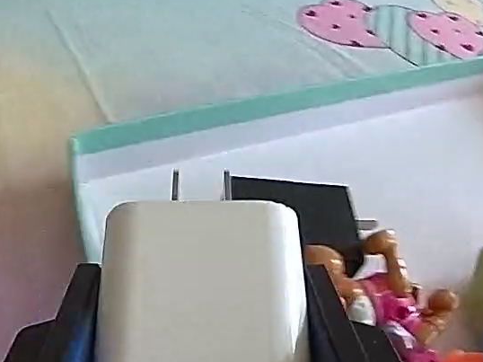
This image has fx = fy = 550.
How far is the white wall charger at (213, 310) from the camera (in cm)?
10.6
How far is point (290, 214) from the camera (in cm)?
11.4
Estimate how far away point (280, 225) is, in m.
0.11
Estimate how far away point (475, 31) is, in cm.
36.9
